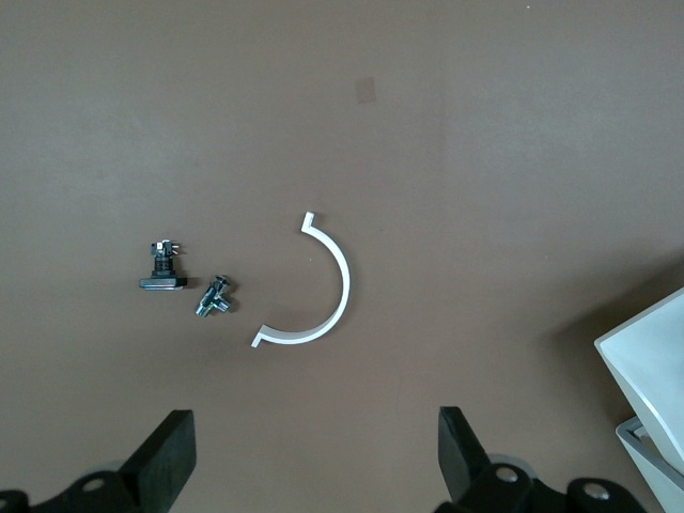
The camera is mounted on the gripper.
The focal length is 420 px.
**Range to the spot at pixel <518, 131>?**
51.4 cm

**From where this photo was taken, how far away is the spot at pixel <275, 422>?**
58.9 cm

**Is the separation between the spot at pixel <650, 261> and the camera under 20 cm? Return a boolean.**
false

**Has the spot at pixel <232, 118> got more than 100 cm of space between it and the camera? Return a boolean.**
false

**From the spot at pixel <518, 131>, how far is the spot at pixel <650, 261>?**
24.2 cm

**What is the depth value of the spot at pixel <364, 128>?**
52.0 cm

